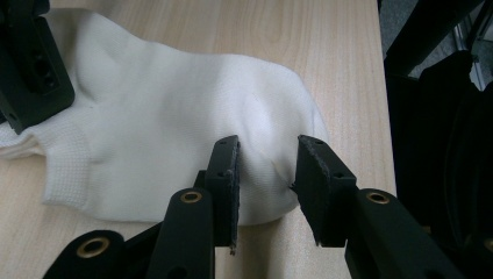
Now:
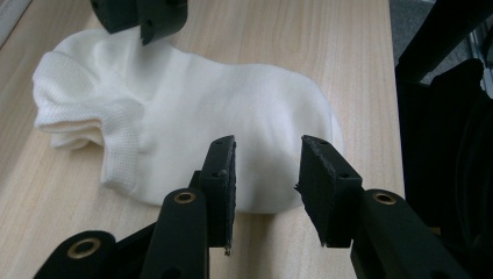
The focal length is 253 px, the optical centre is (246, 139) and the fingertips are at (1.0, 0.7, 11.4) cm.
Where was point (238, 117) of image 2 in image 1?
[210, 118]
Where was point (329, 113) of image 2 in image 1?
[313, 109]
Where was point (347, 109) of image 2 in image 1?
[332, 104]
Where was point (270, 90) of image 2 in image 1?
[247, 84]
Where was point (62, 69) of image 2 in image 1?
out of view
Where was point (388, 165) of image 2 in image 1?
[379, 164]
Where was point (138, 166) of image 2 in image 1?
[91, 179]
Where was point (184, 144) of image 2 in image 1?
[148, 149]
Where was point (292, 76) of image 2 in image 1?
[272, 68]
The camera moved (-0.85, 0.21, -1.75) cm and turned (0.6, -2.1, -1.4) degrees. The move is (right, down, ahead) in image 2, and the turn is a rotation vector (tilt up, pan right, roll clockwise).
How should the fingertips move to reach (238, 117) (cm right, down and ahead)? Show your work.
Match in image 1: (210, 118)
Lens distortion: small
With the camera's turn undone = (210, 118) rotated by (-0.6, 2.1, 1.4) degrees = (220, 120)
Disparity in x = 220 - 238 = -18 px
Pixels from centre = 220 - 246 = -26 px
Depth = (focal length * move right - pixels from centre * move ahead) / disparity = (253 * (-0.85) - (-26) * (-1.75)) / (-18) = (-215.05 - 45.5) / (-18) = -260.55 / (-18) = 14.5 cm
Right of the camera = (x - centre x) * depth / focal length = (238 - 246) * 14.5 / 253 = -0.5 cm
Down from the camera = (y - centre y) * depth / focal length = (117 - 139) * 14.5 / 253 = -1.3 cm
Offset = (right, down, depth) - fingertips = (-0.5, -1.3, 14.5) - (1.0, 0.7, 11.4) = (-1.5, -2.0, 3.1) cm
Is that point where the fingertips would close? no
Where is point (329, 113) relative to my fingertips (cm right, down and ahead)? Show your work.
Match in image 1: (313, 109)
Lens distortion: small
With the camera's turn undone = (313, 109) rotated by (-0.6, 2.1, 1.4) degrees = (324, 113)
Disparity in x = 324 - 329 = -5 px, too small to triangulate
Depth ≈ 12.5 cm
Right of the camera = (x - centre x) * depth / focal length = (329 - 246) * 12.5 / 253 = 4.1 cm
Down from the camera = (y - centre y) * depth / focal length = (113 - 139) * 12.5 / 253 = -1.3 cm
Offset = (right, down, depth) - fingertips = (4.1, -1.3, 12.5) - (1.0, 0.7, 11.4) = (3.1, -2.0, 1.1) cm
Is that point where the fingertips would close? no
